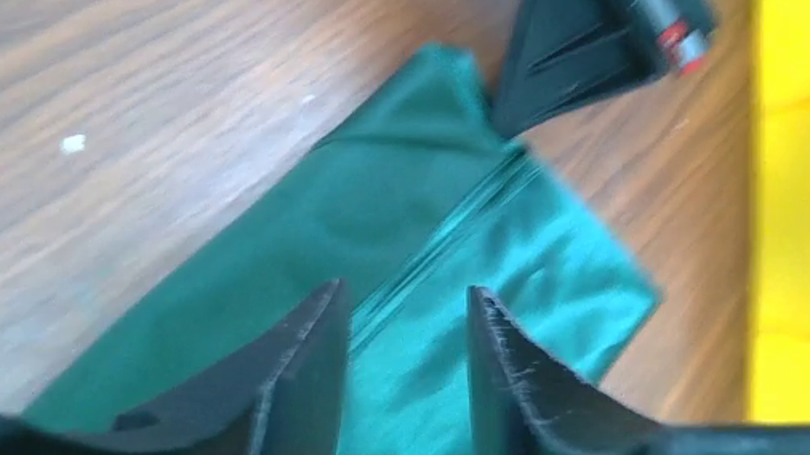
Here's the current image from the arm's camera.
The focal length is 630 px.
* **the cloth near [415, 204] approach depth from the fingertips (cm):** 10
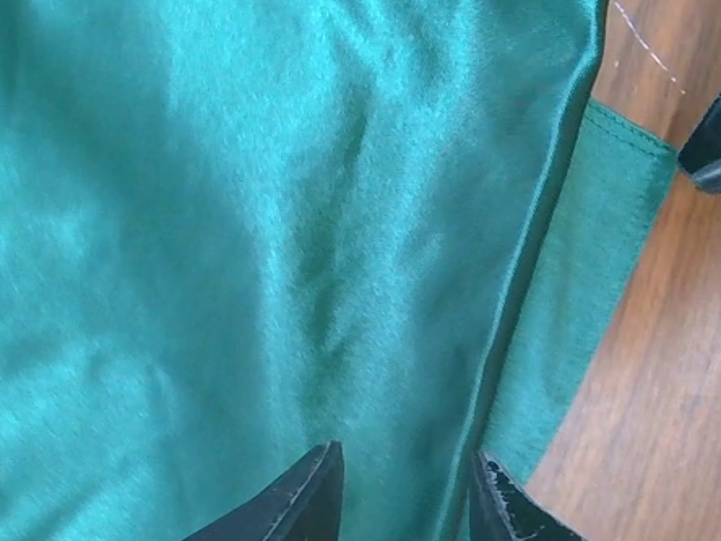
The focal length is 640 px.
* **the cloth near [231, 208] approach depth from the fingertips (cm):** 8
